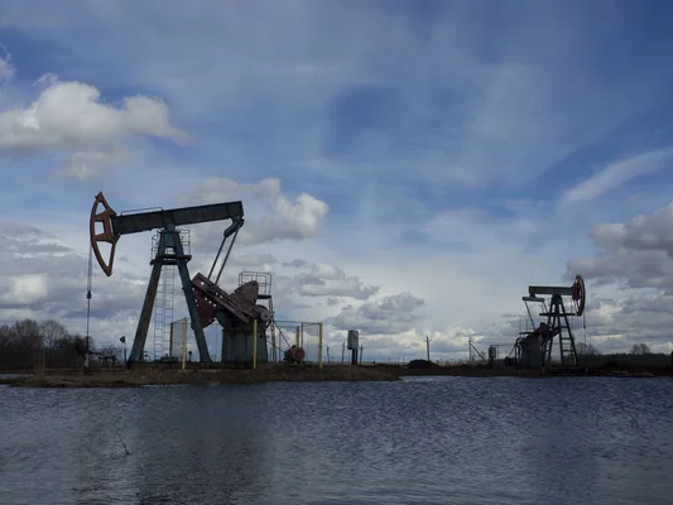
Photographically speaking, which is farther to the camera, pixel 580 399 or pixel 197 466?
pixel 580 399

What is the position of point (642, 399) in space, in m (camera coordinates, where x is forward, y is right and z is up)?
(44.39, 18.08, -8.71)

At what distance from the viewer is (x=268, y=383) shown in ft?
170

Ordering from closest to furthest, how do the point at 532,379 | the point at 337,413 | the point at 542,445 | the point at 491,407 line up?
the point at 542,445 → the point at 337,413 → the point at 491,407 → the point at 532,379

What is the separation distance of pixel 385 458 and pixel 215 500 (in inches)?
255

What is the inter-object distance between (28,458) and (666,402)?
35.9m

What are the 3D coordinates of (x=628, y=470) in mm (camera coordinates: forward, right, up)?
(17274, 6718, -5020)

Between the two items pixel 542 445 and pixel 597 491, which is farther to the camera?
pixel 542 445

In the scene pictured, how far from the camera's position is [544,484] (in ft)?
50.9

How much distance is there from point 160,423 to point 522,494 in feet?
48.3

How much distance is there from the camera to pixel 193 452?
62.2ft

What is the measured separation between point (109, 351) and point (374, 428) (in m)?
50.4

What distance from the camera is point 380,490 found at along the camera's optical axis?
1448 cm

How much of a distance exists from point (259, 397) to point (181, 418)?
39.0 feet

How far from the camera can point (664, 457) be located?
19.4 meters

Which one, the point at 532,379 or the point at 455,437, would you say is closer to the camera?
the point at 455,437

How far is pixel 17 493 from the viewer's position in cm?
1370

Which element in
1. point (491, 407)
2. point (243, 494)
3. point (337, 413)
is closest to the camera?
point (243, 494)

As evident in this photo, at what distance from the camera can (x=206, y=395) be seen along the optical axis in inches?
1514

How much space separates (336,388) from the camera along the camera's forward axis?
50.3 meters

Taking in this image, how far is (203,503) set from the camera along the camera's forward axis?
13.0 metres

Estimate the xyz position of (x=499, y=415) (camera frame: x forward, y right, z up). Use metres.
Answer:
(31.87, 6.94, -6.97)

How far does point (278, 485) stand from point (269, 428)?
1018cm
